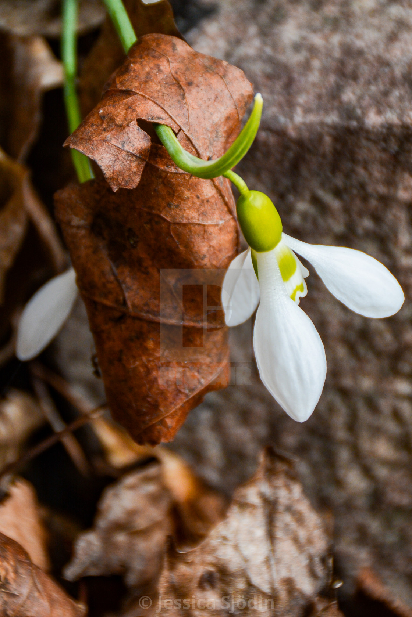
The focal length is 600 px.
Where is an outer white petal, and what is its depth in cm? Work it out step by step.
Position in the image: (286, 345)
Endpoints: (263, 253), (305, 419)
Size in the image = sqrt((305 - 263)**2 + (419 - 253)**2) = 171 px
True size ~ 2.4 cm
Depth = focal length * true size / size in the image = 600 * 2.4 / 171 = 8.4 cm
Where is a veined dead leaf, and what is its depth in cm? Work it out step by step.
Position in the image: (157, 235)
Endpoints: (148, 441), (163, 38)
Size in the image = sqrt((163 - 148)**2 + (441 - 38)**2) = 403 px
True size ~ 6.3 cm
Depth = focal length * true size / size in the image = 600 * 6.3 / 403 = 9.4 cm
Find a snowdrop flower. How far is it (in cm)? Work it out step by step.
Position in the image: (283, 296)
Endpoints: (266, 196), (309, 416)
Size in the image = sqrt((309 - 266)**2 + (416 - 196)**2) = 224 px
True size ~ 3.2 cm
Depth = focal length * true size / size in the image = 600 * 3.2 / 224 = 8.6 cm
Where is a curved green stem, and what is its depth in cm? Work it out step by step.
Position in the image: (221, 161)
Endpoints: (173, 160), (256, 133)
Size in the image = sqrt((256 - 173)**2 + (160 - 133)**2) = 87 px
True size ~ 1.1 cm
Depth = focal length * true size / size in the image = 600 * 1.1 / 87 = 7.6 cm
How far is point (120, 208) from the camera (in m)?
0.093
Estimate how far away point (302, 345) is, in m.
0.083
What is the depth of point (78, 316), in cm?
13.6
